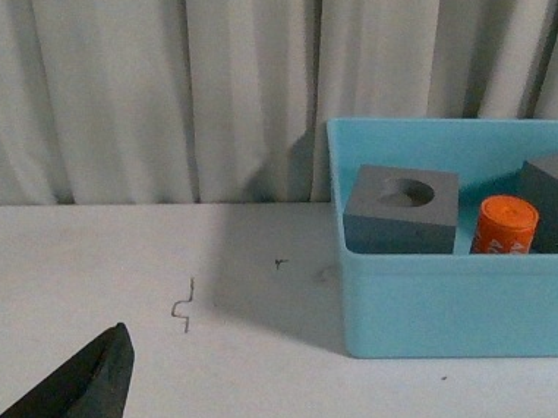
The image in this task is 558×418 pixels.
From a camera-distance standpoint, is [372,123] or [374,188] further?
[372,123]

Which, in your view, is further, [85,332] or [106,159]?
[106,159]

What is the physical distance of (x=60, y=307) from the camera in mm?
503

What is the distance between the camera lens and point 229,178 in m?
0.626

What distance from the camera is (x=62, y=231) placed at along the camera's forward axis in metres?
0.600

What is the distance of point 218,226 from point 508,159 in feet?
1.011

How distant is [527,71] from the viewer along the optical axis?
566 mm

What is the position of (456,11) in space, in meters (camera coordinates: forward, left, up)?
(0.536, -0.165, 0.184)

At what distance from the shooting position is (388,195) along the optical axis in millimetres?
484

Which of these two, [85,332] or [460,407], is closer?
[460,407]

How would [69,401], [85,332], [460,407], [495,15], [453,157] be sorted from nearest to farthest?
[69,401] → [460,407] → [85,332] → [495,15] → [453,157]

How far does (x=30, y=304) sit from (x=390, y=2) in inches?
15.97

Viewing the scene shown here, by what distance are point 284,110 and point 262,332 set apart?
0.224m

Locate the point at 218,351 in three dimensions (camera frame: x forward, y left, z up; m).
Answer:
(0.455, 0.046, -0.110)

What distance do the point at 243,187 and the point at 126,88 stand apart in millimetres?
158

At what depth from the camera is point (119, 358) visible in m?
0.096

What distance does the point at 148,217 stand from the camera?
2.036 feet

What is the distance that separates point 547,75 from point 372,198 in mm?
254

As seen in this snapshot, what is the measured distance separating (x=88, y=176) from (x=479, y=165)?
0.409 meters

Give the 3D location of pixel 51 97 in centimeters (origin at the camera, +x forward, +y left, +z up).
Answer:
(56.3, 21.5, 10.6)

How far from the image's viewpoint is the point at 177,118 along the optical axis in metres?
0.585

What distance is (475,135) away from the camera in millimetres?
585

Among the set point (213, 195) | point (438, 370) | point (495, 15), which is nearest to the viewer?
point (438, 370)
